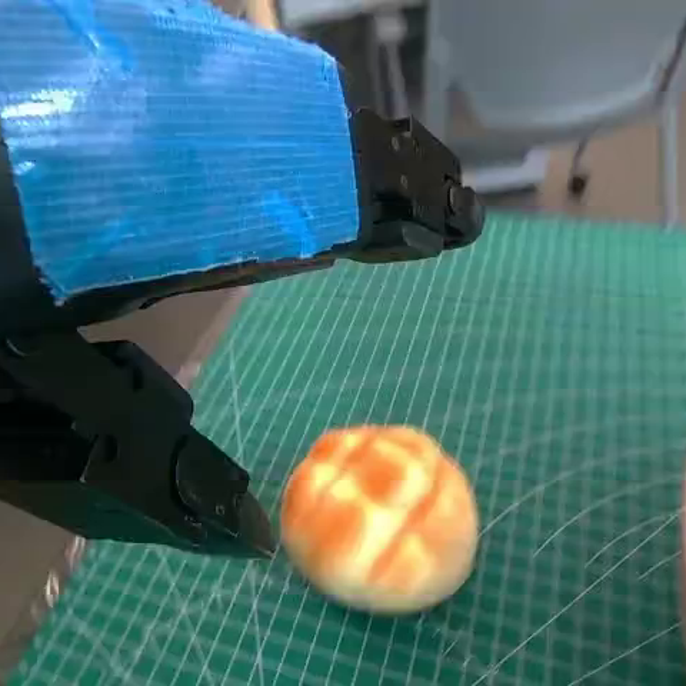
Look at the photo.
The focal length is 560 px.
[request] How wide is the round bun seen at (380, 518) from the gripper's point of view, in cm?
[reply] 7.5 centimetres
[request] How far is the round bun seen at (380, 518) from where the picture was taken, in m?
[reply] 0.199 metres
